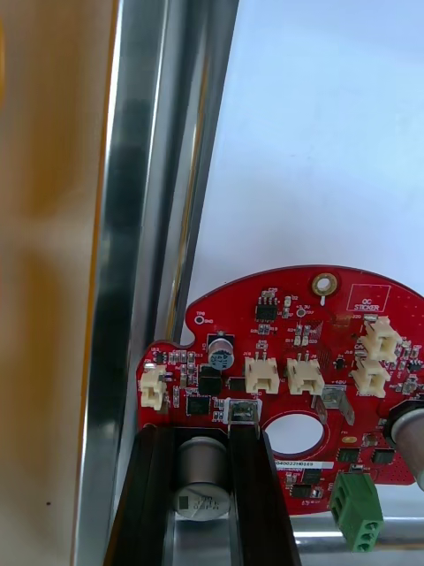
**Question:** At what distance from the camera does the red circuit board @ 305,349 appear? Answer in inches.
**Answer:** It's 3.9 in away.

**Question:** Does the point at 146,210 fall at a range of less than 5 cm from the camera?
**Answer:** No

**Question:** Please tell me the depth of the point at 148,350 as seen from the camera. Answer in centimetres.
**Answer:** Around 9.9 cm.

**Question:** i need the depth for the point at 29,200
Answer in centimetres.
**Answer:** 10.6 cm.

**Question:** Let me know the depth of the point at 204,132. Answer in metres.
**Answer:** Approximately 0.105 m.

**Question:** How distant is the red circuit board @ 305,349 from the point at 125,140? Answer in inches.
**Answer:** Straight line: 2.9 in.

